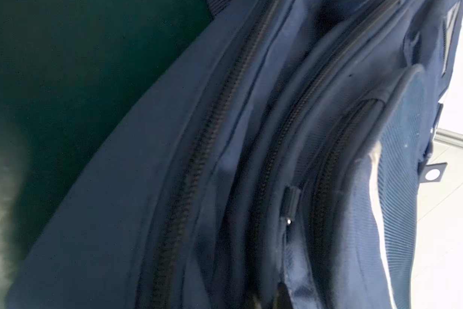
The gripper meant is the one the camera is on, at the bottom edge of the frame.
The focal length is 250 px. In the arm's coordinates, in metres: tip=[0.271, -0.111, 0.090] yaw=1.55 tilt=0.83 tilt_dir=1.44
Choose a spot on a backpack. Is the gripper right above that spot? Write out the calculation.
Backpack: at (217, 264)
Going straight down, the gripper lands at: (163, 207)
Offset right in the image ≈ -0.005 m, after correcting for the viewing angle (in raw pixels, the point is right of the landing spot)
Offset up in the image ≈ 0.010 m, after correcting for the viewing angle (in raw pixels, the point is below the landing spot)
Image right, in the arm's axes = (cos(yaw), sin(yaw)) = (cos(1.55), sin(1.55)) = (0.021, 1.000)
Image up, in the arm's axes = (-sin(yaw), cos(yaw)) = (-1.000, 0.021)
Move = offset right × image right + offset up × image up = -0.005 × (0.021, 1.000) + 0.010 × (-1.000, 0.021) = (-0.010, -0.005) m
Goal = tip + move = (0.271, -0.111) + (-0.010, -0.005) = (0.261, -0.116) m
Distance to move = √((-0.010)² + (-0.005)²) = 0.011 m
Lined up (within 0.02 m)? 0.011 < 0.02, so yes
